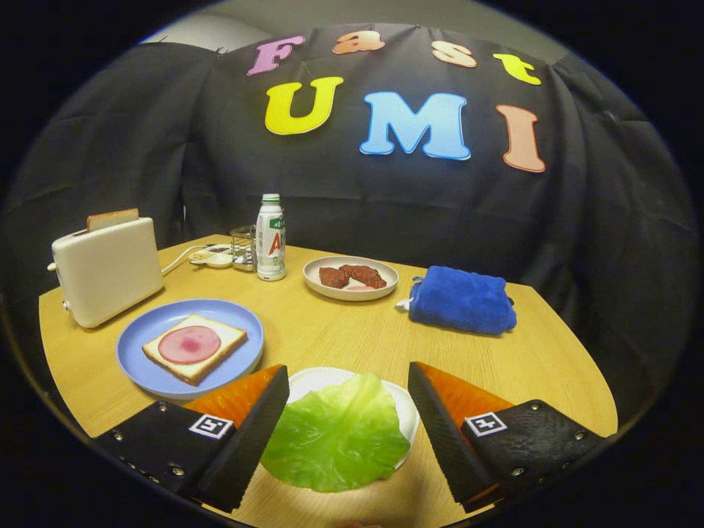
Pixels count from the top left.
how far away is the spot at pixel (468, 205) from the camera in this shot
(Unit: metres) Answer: 0.585 m
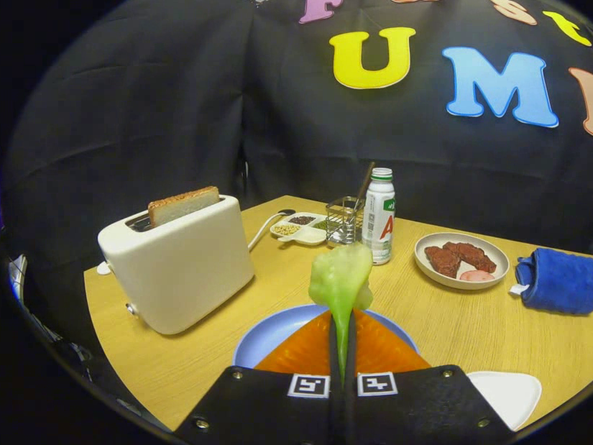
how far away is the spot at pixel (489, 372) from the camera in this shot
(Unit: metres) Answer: 0.149 m
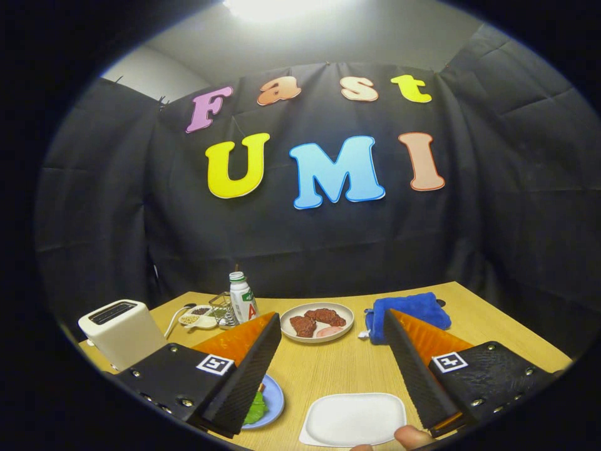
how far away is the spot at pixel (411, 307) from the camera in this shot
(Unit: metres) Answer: 0.382 m
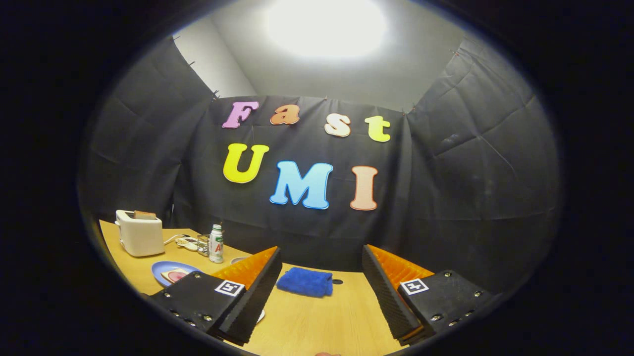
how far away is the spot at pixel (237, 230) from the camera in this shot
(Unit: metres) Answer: 0.602 m
